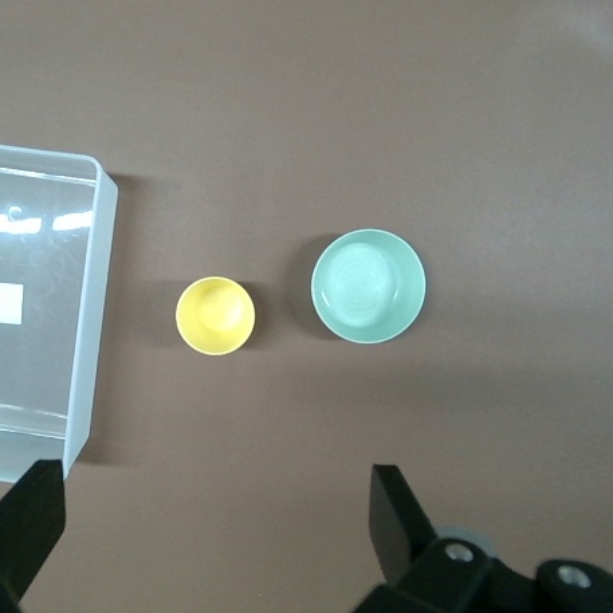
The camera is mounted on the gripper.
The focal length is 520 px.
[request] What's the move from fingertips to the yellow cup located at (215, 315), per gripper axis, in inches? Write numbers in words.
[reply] Left by one inch, up by zero inches and forward by seventeen inches.
